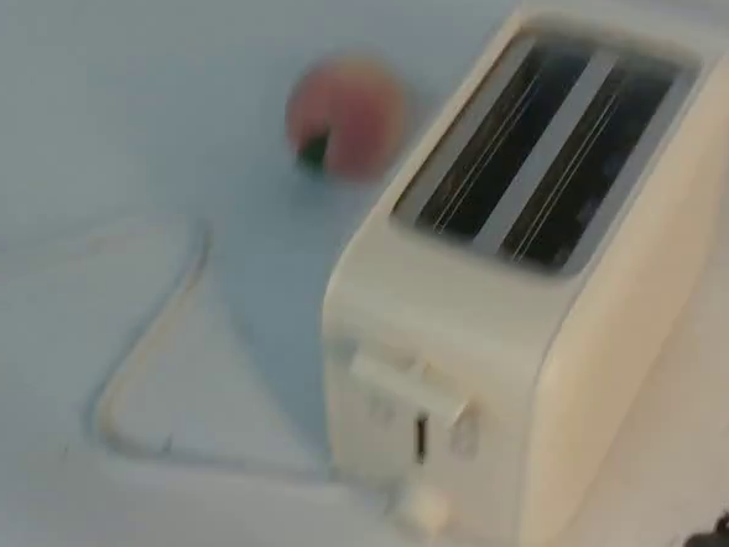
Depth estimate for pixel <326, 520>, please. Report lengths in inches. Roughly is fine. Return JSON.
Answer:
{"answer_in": 24}
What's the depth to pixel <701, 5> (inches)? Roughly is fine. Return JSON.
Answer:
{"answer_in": 31}
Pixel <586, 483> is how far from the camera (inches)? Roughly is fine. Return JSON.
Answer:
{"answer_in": 22}
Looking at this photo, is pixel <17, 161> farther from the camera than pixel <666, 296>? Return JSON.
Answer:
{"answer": true}
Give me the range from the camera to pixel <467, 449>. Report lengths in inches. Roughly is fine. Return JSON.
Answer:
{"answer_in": 20}
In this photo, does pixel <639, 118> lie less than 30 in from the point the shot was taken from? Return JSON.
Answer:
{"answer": true}
